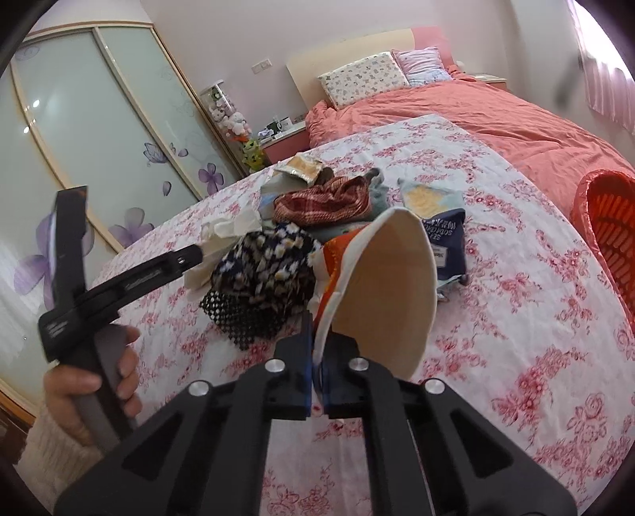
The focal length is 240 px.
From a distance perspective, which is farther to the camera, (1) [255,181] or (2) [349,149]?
(1) [255,181]

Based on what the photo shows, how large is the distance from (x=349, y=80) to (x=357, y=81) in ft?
0.209

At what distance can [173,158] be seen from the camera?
1373 millimetres

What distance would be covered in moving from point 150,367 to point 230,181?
2155 millimetres

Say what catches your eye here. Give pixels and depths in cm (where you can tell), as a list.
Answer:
- foil wrapper [300, 169]
- blue snack bag [441, 226]: 14.8 cm
- orange basket [607, 222]

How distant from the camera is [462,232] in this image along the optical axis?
0.145 meters

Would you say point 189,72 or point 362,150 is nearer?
point 362,150

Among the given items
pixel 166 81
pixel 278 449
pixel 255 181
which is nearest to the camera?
pixel 278 449

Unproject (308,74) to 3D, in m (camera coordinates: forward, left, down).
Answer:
(1.637, 0.061, -1.573)

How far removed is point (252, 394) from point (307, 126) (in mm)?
1903

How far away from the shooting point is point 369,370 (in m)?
0.074

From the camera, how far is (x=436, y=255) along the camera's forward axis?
0.143m

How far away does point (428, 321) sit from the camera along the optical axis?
0.118 meters

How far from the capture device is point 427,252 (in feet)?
0.378

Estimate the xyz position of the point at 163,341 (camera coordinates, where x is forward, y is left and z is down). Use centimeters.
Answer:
(23.0, 17.4, 9.5)

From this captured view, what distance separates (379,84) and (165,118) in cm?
166.3

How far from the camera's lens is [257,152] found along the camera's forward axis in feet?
6.777

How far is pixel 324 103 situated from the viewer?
1.716 m
